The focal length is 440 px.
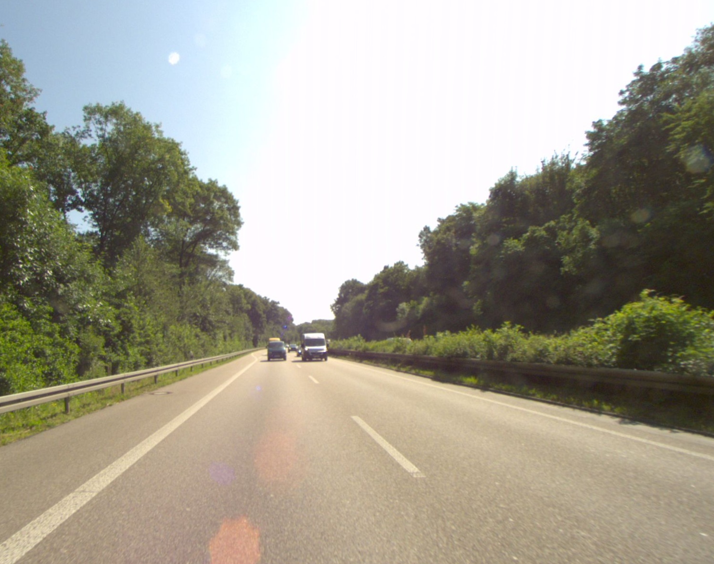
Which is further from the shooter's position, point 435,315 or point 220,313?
point 435,315

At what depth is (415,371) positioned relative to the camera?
20451mm

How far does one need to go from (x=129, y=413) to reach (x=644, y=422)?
10893 mm

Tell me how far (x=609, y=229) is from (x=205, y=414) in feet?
99.8

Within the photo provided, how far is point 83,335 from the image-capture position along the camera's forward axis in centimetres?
1583

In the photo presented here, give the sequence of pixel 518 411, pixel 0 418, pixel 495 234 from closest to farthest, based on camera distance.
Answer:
pixel 0 418
pixel 518 411
pixel 495 234

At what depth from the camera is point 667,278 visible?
92.6 ft

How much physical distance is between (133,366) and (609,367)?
18.5m

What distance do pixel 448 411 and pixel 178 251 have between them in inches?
2147

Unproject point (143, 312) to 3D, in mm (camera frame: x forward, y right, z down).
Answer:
(23803, -12648, 1680)

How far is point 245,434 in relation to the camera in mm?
7543

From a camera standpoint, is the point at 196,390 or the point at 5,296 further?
the point at 196,390

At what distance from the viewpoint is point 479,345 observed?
17.0 m

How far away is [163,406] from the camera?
11.2 meters

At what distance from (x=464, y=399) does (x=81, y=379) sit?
1314 centimetres

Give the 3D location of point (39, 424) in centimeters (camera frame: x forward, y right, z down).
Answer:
(861, -741, 324)

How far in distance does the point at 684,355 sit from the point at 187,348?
29.4 m

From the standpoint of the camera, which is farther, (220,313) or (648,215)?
(220,313)

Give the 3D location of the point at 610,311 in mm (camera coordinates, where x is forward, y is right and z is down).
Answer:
(34785, 17278, 2427)

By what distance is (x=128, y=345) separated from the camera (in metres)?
18.9

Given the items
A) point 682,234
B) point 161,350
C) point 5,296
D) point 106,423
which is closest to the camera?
point 106,423

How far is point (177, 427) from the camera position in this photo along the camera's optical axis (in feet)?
26.8

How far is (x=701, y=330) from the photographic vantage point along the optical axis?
9.16 meters
